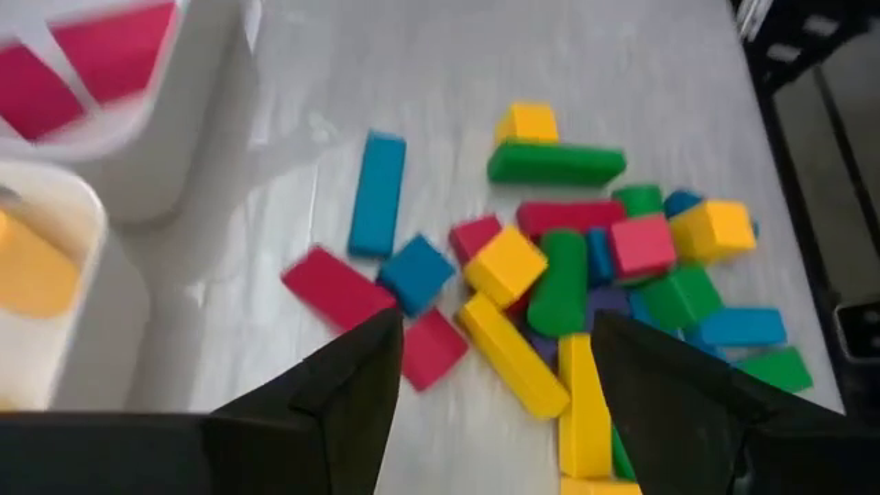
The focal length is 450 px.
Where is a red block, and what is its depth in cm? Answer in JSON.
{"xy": [337, 288], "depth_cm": 23.5}
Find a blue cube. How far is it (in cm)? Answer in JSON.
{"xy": [417, 270], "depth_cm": 23.5}
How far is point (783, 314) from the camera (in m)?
0.335
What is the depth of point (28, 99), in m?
0.206
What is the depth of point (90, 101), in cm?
24.1
